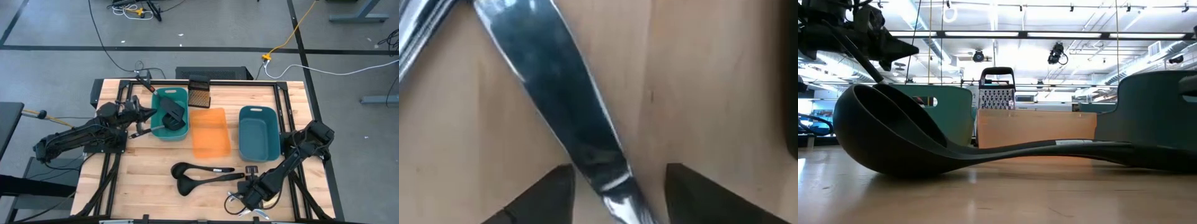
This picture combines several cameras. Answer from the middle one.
Tell me: point column 523, row 209 or the serrated blade near column 559, row 104, which is nearer the camera?
point column 523, row 209
Camera-to-point column 698, row 95 range?
3.8 in
What's the range from the camera to point column 616, row 162?
3.8 in
how far away is the serrated blade near column 559, row 104 from point column 727, row 41
1.8 in
How far does point column 616, row 162 sit from point column 636, row 1?
1.6 in
